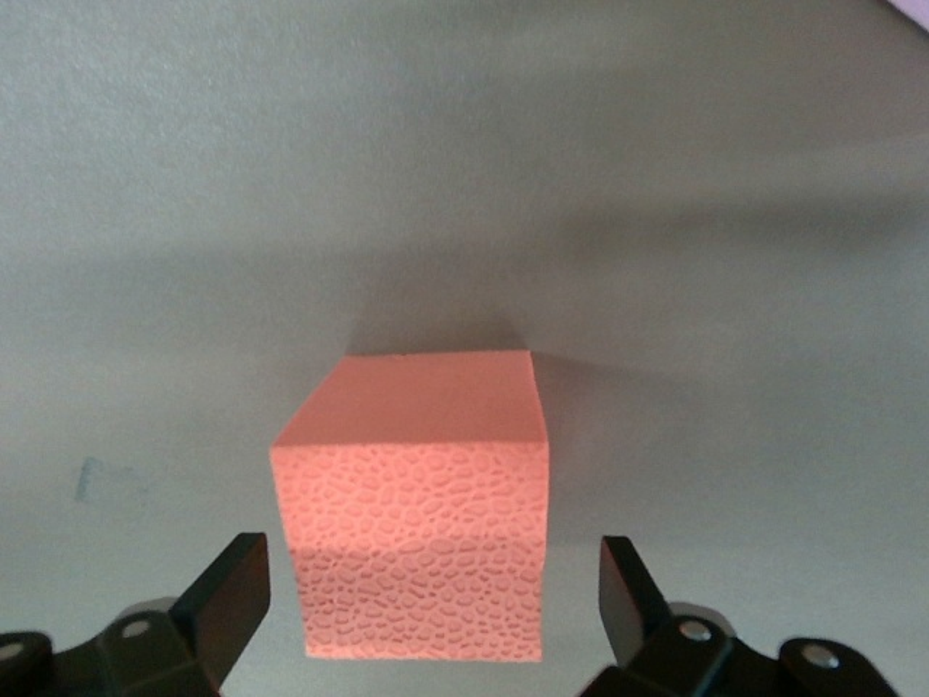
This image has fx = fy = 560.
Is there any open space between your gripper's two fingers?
Yes, the two fingers are spread apart.
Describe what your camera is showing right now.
A pinkish-orange block with a pebbly textured face sits on a plain grey surface, with the two black fingers of my gripper open at the bottom left and right and a bit of something purple in the top right corner.
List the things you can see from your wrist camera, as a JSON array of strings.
["pinkish-orange block with a textured face", "two black gripper fingers", "grey surface", "purple object partly in view at the top right corner"]
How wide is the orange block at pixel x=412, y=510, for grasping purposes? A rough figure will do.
6 cm.
